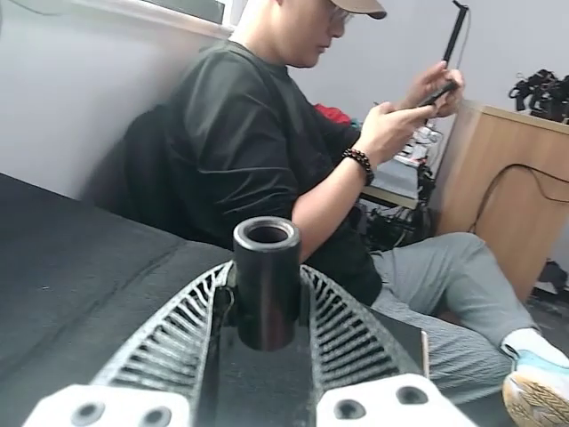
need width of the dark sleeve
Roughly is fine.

2 cm

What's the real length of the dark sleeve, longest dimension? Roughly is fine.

4 cm

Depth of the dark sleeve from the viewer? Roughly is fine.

12 cm

